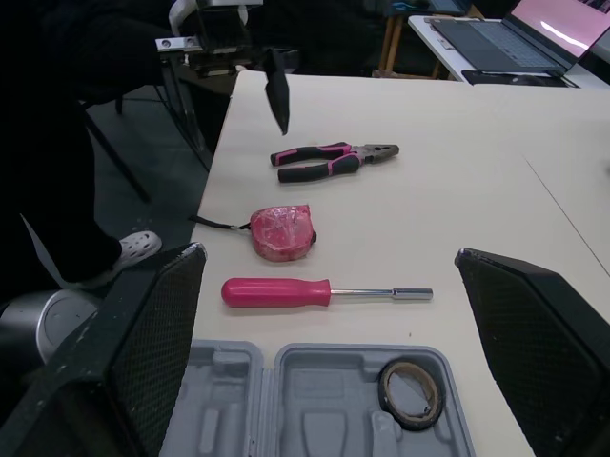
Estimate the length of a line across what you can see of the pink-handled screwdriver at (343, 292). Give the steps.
Real span ≈ 17.2 cm
Edge pixels: (221, 292), (432, 292)
Span in the image = 432 - 221 = 211 px
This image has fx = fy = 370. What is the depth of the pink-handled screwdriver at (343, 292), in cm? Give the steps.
Depth = focal length × real span / span in the image = 370 × 17.2 / 211 = 30.2 cm
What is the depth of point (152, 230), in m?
1.25
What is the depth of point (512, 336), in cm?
7.8
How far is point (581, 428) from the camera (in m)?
0.06
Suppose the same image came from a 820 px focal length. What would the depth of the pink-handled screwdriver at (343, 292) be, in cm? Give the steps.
Depth = focal length × real span / span in the image = 820 × 17.2 / 211 = 66.8 cm
